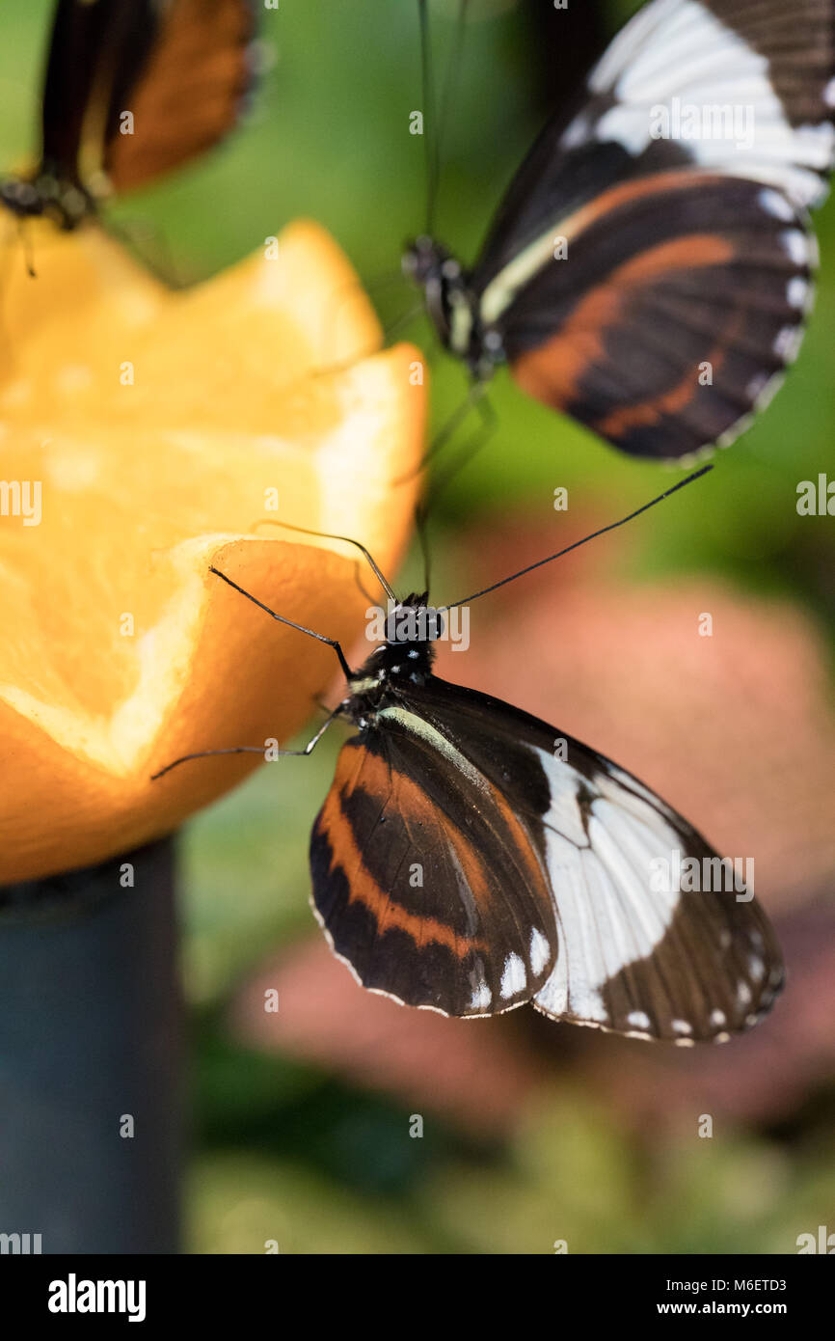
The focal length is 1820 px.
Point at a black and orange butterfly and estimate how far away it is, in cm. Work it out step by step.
Position in the image: (515, 859)
Endpoints: (215, 569), (751, 1025)
Size in the image = √((751 − 215)² + (1025 − 569)²) = 704 px
Physical size ≈ 4.0 cm
Depth = focal length × physical size ÷ size in the image = 1820 × 4.0 ÷ 704 = 10.3 cm
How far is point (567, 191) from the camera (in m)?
0.137
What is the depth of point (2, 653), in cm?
8.9
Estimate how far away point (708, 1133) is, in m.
0.143
